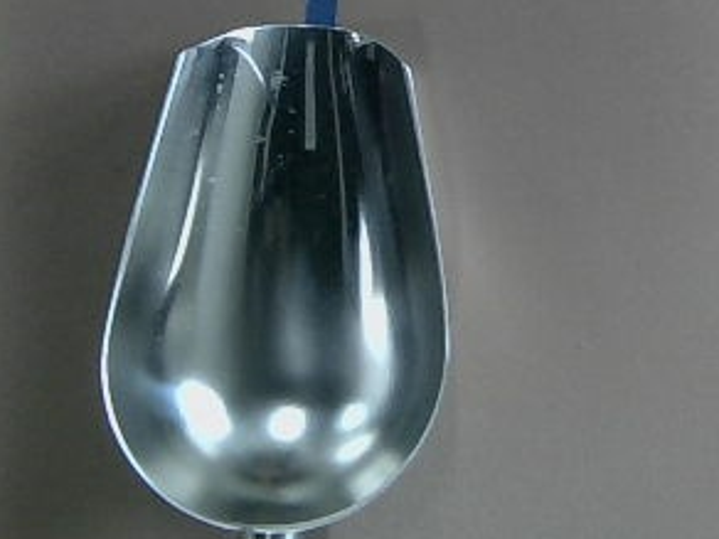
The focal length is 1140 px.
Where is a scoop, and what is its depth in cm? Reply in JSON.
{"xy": [277, 335], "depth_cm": 33.3}
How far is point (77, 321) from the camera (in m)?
0.365
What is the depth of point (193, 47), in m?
0.342
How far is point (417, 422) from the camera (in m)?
0.325
